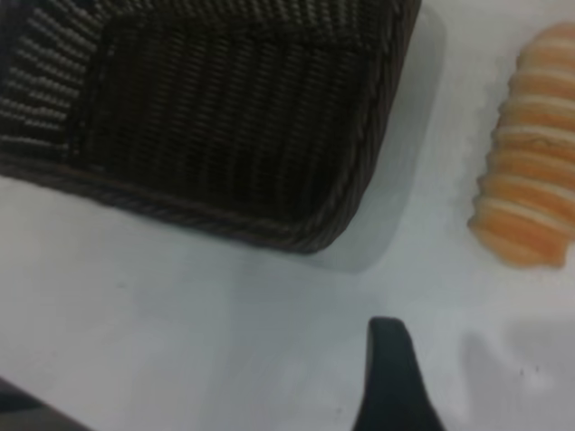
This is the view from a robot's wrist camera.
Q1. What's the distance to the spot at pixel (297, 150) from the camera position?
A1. 15.6 inches

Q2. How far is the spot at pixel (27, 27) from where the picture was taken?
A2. 16.4 inches

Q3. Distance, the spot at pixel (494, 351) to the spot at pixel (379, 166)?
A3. 5.5 inches

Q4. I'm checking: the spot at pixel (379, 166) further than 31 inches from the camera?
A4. nope

